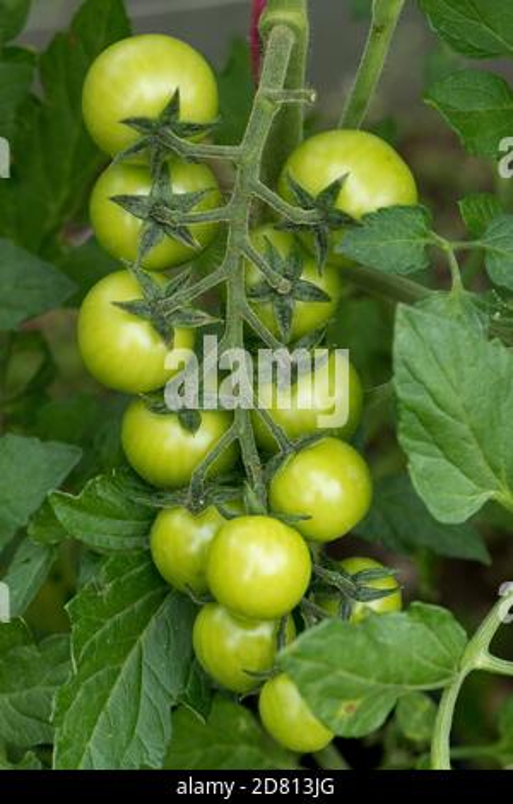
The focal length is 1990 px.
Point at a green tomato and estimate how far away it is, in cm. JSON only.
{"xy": [358, 170], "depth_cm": 50.4}
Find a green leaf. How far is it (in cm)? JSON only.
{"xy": [123, 669], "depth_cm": 52.0}
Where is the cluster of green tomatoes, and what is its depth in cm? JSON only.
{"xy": [171, 450], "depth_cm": 50.5}
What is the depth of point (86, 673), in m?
0.510
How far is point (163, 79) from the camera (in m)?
0.499
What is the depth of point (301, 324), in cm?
51.1
